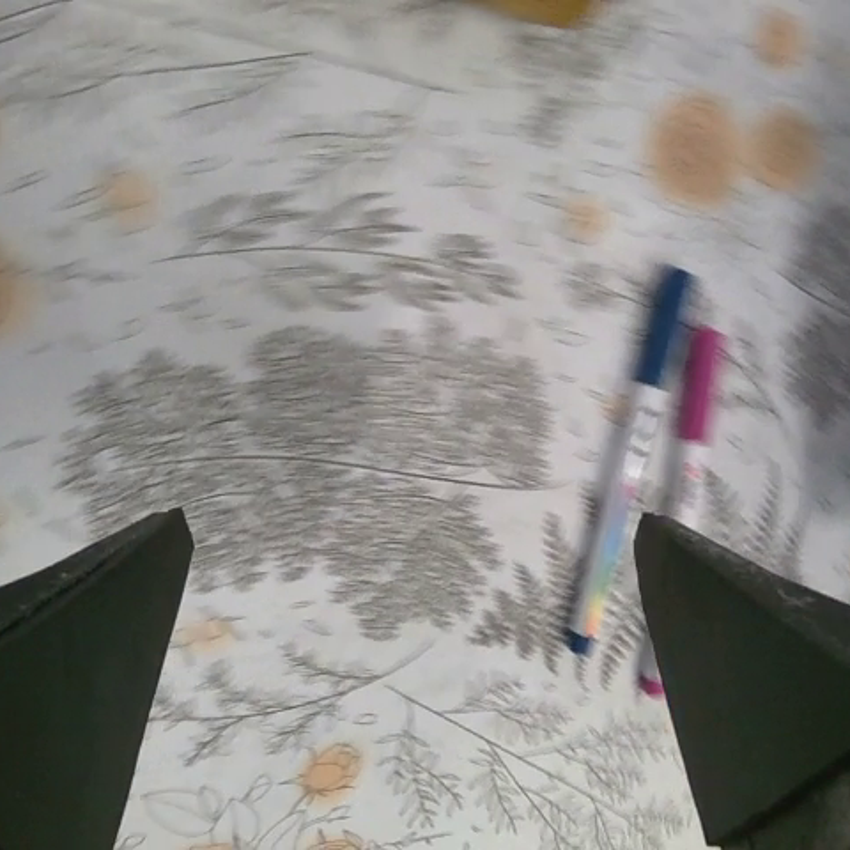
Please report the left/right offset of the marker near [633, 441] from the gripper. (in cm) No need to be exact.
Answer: 8 cm right
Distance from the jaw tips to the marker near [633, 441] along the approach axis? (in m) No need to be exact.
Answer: 0.09 m
